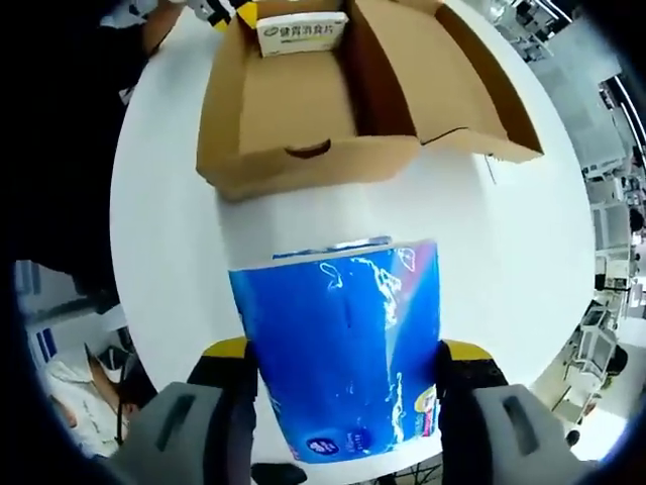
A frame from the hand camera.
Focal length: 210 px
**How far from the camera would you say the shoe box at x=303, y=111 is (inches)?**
Around 8.3 in.

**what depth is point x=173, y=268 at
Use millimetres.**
That's 194 mm.

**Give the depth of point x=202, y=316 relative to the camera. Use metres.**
Roughly 0.197 m.

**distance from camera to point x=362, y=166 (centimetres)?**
16.8 cm or so.

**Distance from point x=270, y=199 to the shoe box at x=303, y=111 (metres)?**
Roughly 0.114 m.

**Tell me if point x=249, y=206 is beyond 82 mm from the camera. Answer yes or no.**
yes

